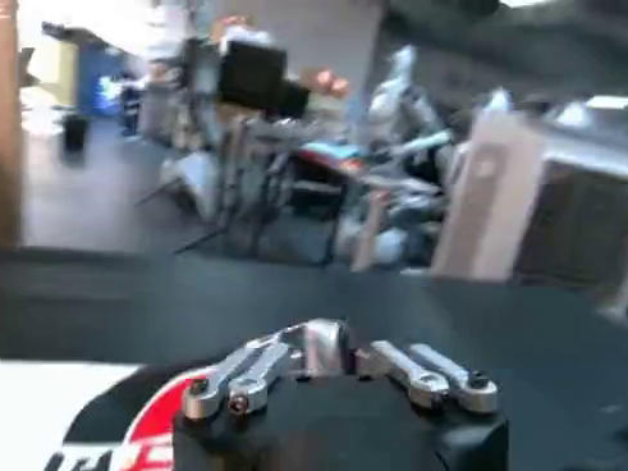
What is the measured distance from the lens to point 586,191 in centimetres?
132.8

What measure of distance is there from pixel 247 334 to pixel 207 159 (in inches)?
128.26

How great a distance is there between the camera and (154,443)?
26.9cm

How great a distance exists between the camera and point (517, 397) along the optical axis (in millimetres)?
439

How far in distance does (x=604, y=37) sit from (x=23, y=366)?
7522 mm

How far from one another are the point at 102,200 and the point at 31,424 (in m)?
3.336

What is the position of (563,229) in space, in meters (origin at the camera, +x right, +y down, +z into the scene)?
(0.794, -0.018, 1.357)

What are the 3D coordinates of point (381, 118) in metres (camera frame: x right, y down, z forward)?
(0.489, -0.847, 3.071)

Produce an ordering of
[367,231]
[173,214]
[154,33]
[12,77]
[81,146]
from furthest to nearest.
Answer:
1. [154,33]
2. [81,146]
3. [173,214]
4. [367,231]
5. [12,77]

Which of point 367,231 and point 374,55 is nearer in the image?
point 367,231

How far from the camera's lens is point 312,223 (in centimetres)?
396.0

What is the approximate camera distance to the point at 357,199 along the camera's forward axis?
131.69 inches

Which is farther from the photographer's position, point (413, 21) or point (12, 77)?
point (413, 21)

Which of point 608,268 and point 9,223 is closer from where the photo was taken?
point 9,223

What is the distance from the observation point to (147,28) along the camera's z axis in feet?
21.132

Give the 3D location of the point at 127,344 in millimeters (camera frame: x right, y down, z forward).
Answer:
(-167, 98, 373)

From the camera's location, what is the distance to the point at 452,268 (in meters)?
1.653

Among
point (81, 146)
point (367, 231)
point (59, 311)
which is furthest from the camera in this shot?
point (81, 146)

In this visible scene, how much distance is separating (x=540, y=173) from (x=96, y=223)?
102.40 inches

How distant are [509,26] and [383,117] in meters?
4.658

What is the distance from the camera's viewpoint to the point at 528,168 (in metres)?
1.323

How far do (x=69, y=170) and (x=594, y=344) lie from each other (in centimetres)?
419.1

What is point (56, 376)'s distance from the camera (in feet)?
1.037
